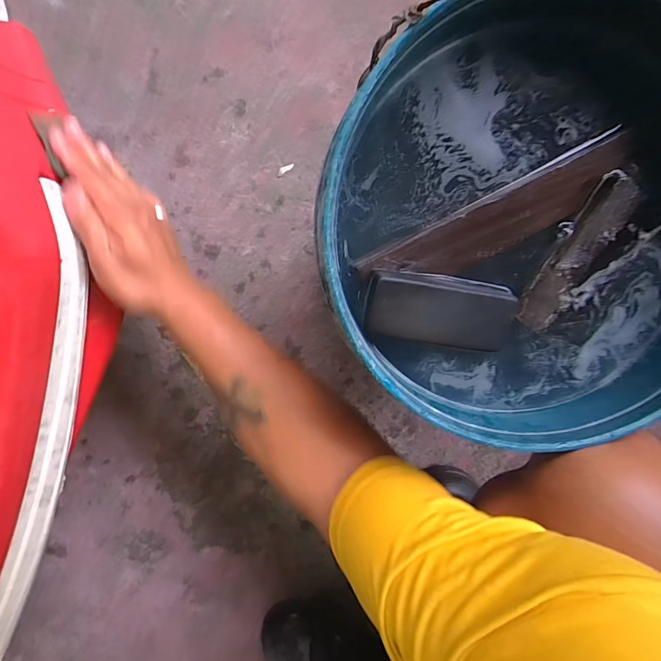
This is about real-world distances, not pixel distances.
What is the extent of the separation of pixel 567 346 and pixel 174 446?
52.6 cm

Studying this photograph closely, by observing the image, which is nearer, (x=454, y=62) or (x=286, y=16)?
(x=454, y=62)

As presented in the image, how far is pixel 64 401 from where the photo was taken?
0.39m

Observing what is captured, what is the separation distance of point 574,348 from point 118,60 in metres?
0.61

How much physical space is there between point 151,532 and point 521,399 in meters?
0.56

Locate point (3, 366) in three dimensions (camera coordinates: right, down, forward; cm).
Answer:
(-24.5, 2.7, 31.4)

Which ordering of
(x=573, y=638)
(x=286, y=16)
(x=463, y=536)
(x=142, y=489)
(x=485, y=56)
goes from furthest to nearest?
1. (x=142, y=489)
2. (x=286, y=16)
3. (x=485, y=56)
4. (x=463, y=536)
5. (x=573, y=638)

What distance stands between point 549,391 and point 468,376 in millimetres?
67

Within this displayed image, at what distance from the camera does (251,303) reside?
581 mm

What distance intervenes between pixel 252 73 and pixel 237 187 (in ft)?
0.48

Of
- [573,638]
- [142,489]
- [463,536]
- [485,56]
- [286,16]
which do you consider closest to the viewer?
[573,638]

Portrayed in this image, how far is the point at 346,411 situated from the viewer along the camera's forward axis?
38.6 centimetres

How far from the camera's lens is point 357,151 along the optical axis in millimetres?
303

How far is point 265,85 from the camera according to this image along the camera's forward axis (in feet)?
1.79

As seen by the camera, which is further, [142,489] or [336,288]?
[142,489]

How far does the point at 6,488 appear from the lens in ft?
1.17

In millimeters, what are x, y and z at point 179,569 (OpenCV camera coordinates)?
(-228, 361, 632)

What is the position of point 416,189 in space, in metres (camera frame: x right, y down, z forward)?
(0.064, -0.105, 0.312)

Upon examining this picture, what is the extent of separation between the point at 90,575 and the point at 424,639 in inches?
24.15

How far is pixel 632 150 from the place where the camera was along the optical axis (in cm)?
32.3

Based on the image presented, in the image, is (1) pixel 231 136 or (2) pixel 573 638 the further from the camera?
(1) pixel 231 136

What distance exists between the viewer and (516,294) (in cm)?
31.4

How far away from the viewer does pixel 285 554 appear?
65.0 centimetres
